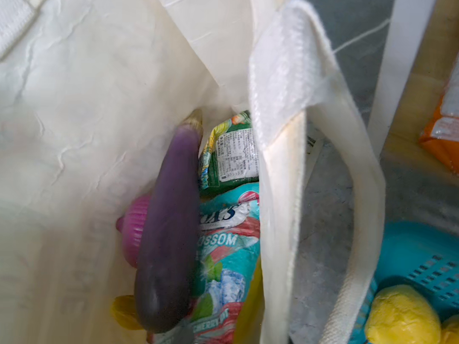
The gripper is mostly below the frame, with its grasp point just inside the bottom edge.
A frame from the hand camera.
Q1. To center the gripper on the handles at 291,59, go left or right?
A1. It's right for the handles at 291,59.

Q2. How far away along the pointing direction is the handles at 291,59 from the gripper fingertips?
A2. The handles at 291,59: 0.9 in.

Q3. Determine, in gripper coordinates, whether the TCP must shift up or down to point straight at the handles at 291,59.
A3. Move the gripper up.

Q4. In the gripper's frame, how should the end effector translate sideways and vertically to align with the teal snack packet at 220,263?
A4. Move 0.2 in left and 2.8 in down.

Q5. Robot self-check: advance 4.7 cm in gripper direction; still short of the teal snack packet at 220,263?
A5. yes

